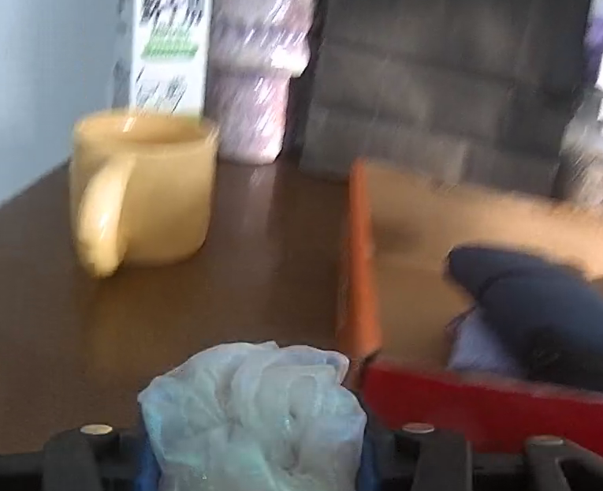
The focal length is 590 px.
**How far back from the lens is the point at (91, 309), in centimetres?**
That's 31.2 centimetres.

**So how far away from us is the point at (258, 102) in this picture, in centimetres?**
Close to 57.0 centimetres.

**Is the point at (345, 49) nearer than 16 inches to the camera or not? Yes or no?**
No

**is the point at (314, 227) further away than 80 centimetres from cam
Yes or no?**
No

